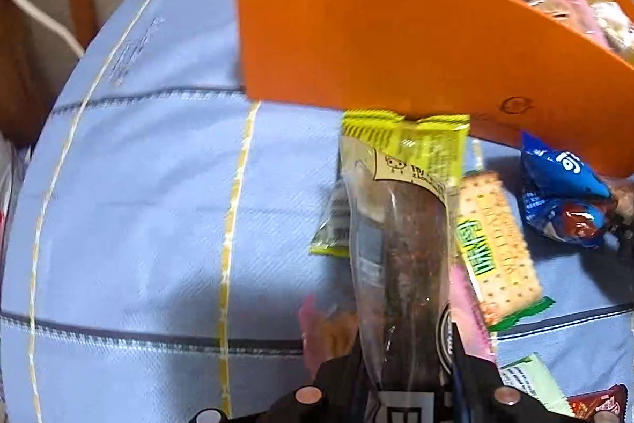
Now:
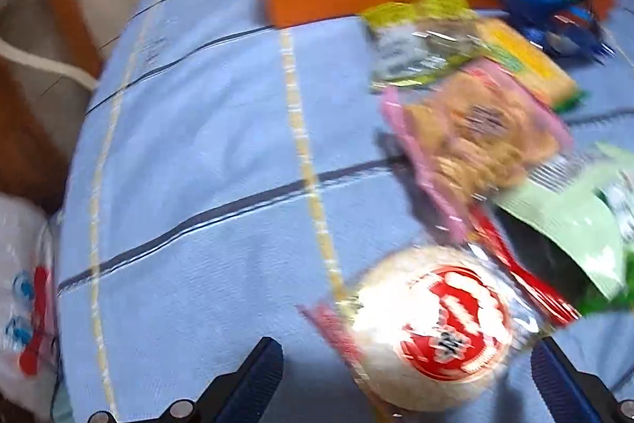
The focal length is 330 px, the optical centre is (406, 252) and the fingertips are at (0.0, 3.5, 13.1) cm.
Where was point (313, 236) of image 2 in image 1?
[217, 399]
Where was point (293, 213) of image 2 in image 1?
[202, 370]
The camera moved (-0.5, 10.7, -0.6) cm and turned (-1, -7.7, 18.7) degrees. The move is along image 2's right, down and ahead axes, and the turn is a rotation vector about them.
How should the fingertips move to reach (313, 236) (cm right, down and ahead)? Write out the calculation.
In image 1: (217, 399)
Lens distortion: too large to triangulate
Depth: about 15.8 cm
Right of the camera: about -4.6 cm
Down from the camera: about -0.8 cm
From the fingertips = (right, down, depth) - fingertips = (-4.6, -0.8, 15.8) - (0.0, 3.5, 13.1) = (-4.6, -4.3, 2.7) cm
Would closing now pinch that exact spot? no
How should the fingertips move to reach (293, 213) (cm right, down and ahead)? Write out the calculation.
In image 1: (202, 370)
Lens distortion: too large to triangulate
Depth: about 16.1 cm
Right of the camera: about -5.8 cm
Down from the camera: about -2.0 cm
From the fingertips = (right, down, depth) - fingertips = (-5.8, -2.0, 16.1) - (0.0, 3.5, 13.1) = (-5.8, -5.5, 3.0) cm
Would closing now pinch that exact spot? no
